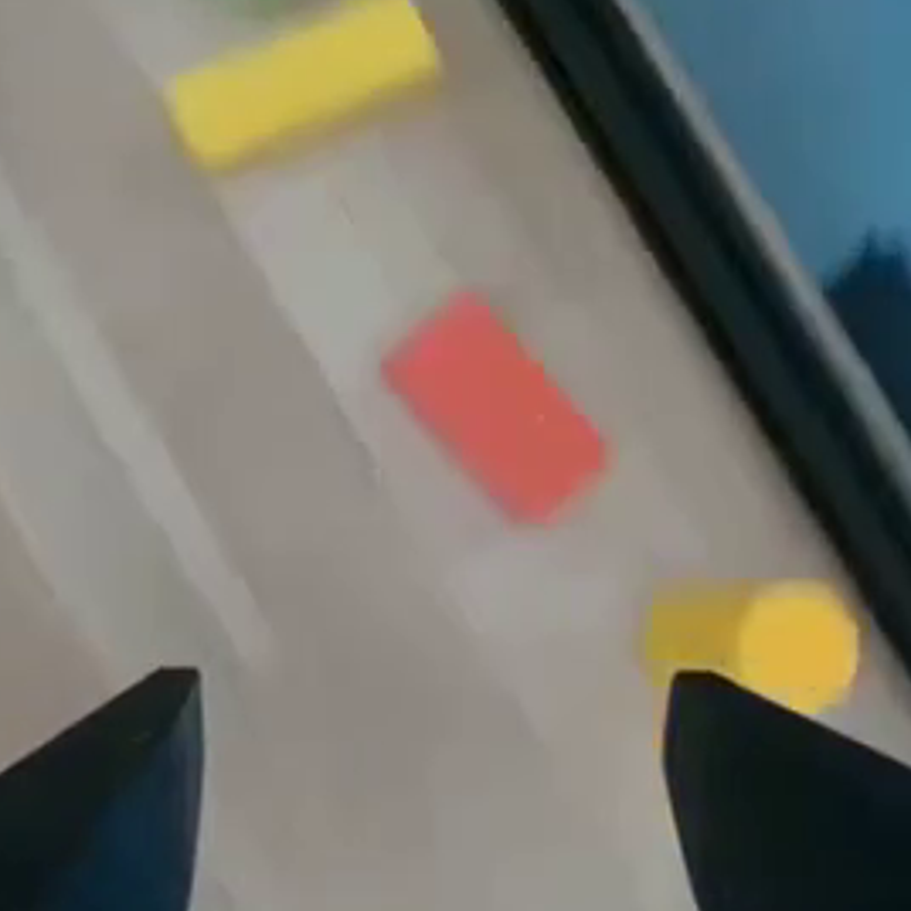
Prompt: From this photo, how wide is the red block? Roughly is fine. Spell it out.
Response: three centimetres

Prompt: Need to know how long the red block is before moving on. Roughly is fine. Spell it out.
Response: six centimetres

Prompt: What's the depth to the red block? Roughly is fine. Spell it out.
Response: thirty centimetres

